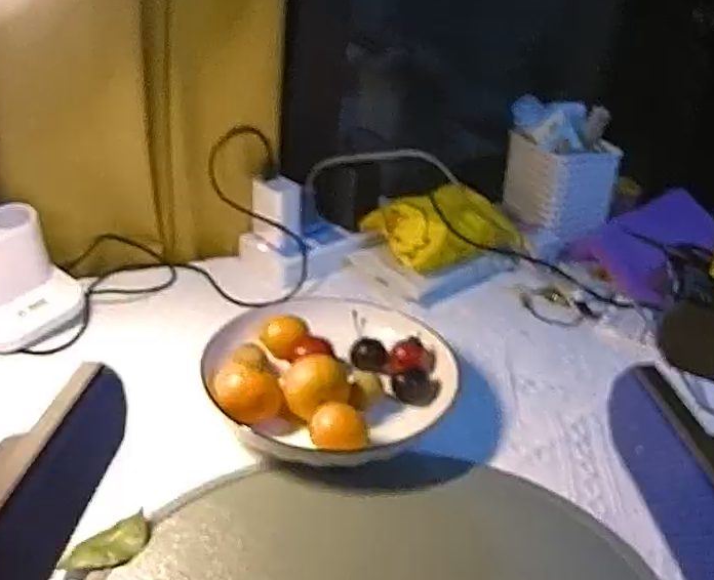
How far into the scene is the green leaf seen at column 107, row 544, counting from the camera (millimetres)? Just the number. 307
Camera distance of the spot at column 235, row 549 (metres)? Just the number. 0.322
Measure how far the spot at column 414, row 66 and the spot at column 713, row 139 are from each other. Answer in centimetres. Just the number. 69.8
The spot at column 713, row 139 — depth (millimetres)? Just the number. 1056
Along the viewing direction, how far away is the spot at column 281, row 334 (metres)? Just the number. 0.463
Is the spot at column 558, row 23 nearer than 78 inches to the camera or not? Yep
